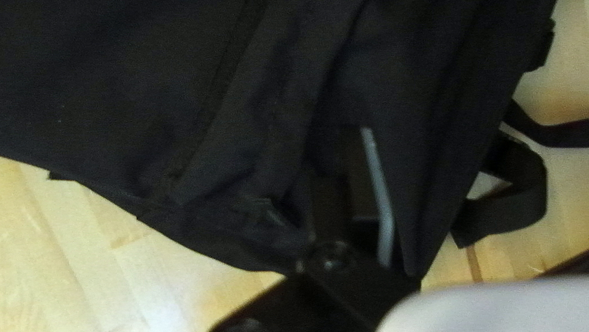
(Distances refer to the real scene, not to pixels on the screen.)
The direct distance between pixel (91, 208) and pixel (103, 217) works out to 1.0cm.
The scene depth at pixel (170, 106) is 33.1cm.
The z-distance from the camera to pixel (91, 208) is 39.2cm.
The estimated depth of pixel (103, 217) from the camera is 39.6cm.
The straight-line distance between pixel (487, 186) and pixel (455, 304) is 39.4cm.
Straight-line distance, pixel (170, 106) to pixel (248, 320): 24.7cm.
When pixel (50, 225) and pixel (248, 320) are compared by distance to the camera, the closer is pixel (248, 320).
